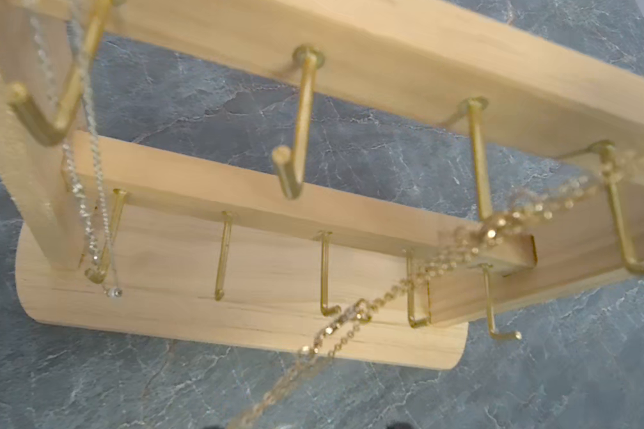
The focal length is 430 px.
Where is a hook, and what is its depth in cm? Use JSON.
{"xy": [290, 158], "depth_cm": 7.6}
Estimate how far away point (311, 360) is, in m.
0.24
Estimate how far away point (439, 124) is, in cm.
10.6
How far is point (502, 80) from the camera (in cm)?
9.3
